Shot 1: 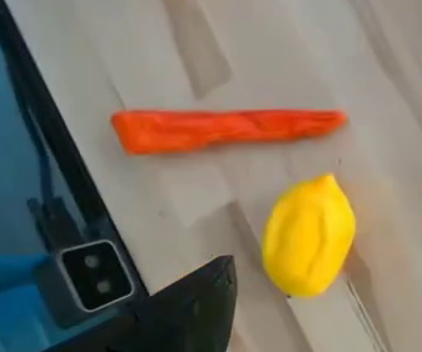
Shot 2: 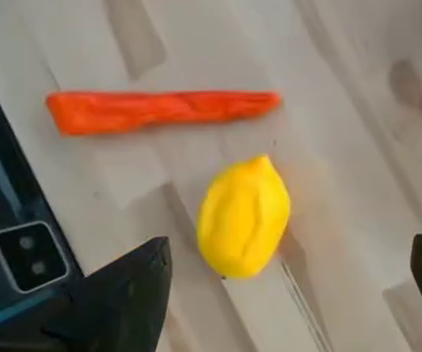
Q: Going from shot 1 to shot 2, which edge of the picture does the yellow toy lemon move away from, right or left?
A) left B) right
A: B)
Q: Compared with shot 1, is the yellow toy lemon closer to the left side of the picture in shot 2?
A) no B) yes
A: B)
